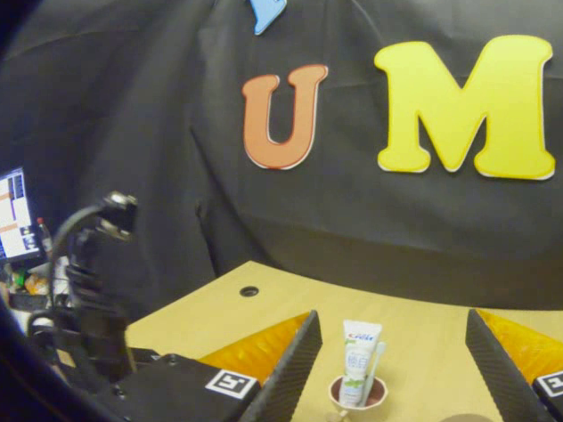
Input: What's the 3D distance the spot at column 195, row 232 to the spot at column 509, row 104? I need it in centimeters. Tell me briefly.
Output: Roughly 108.8 centimetres in a straight line.
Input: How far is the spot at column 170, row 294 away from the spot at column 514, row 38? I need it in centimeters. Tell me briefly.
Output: Close to 127.1 centimetres.
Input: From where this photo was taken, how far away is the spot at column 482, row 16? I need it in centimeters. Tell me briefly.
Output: Maybe 31.3 centimetres.
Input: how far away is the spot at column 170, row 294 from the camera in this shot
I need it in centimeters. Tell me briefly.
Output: The depth is 95.1 centimetres.
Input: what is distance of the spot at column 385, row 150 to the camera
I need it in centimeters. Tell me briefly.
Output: The depth is 54.4 centimetres.
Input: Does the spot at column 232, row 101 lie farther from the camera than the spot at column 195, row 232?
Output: No.
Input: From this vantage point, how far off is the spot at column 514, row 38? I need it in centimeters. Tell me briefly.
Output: Roughly 28.5 centimetres from the viewpoint.
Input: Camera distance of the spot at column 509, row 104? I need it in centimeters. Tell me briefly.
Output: 33.9 centimetres from the camera.
